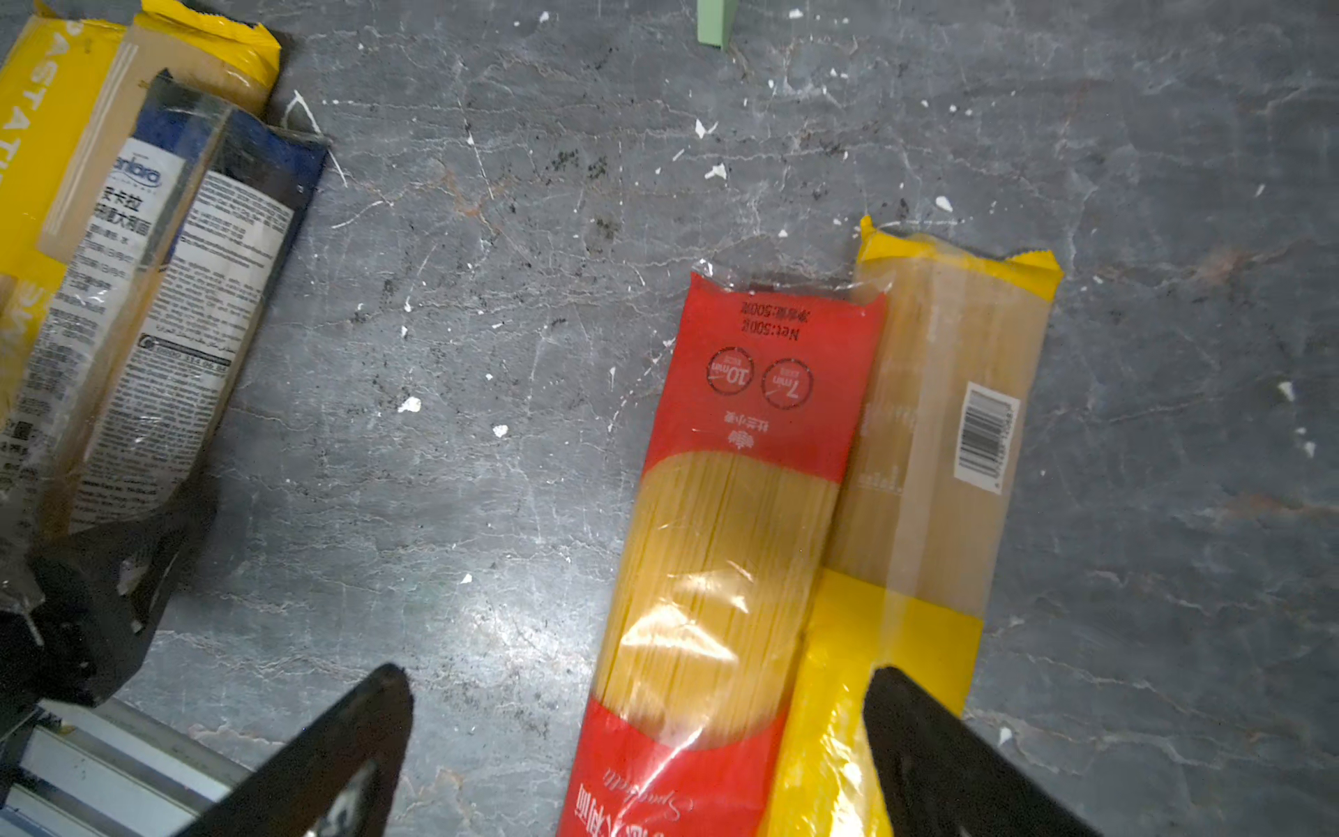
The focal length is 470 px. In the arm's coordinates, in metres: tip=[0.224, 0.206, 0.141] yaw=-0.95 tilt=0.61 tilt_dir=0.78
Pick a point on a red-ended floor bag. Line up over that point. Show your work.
Red-ended floor bag: pixel (733, 544)
Going straight down, the gripper lands at: (675, 585)
Gap right in the image ≈ 0.024 m
Gap up in the image ≈ 0.016 m
Image right, in the arm's axes = (cos(yaw), sin(yaw)) = (cos(-0.95), sin(-0.95)) = (0.582, -0.813)
Image up, in the arm's axes = (-sin(yaw), cos(yaw)) = (0.813, 0.582)
Move = gap right * image right + gap up * image up = 0.024 * (0.582, -0.813) + 0.016 * (0.813, 0.582) = (0.027, -0.010) m
Target = tip + move = (0.224, 0.206) + (0.027, -0.010) = (0.251, 0.196) m
Distance to move = sqrt(0.027^2 + (-0.010)^2) = 0.029 m
Lined up before moving (within 0.02 m)? 0.029 >= 0.02, so no
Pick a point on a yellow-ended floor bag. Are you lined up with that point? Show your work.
Yellow-ended floor bag: pixel (936, 463)
Going straight down, the gripper lands at: (675, 585)
Gap right in the image ≈ 0.103 m
Gap up in the image ≈ 0.047 m
Image right, in the arm's axes = (cos(yaw), sin(yaw)) = (cos(-0.95), sin(-0.95)) = (0.582, -0.813)
Image up, in the arm's axes = (-sin(yaw), cos(yaw)) = (0.813, 0.582)
Move = gap right * image right + gap up * image up = 0.103 * (0.582, -0.813) + 0.047 * (0.813, 0.582) = (0.098, -0.056) m
Target = tip + move = (0.224, 0.206) + (0.098, -0.056) = (0.322, 0.150) m
Distance to move = sqrt(0.098^2 + (-0.056)^2) = 0.113 m
Lined up (within 0.02 m)? 0.113 >= 0.02, so no
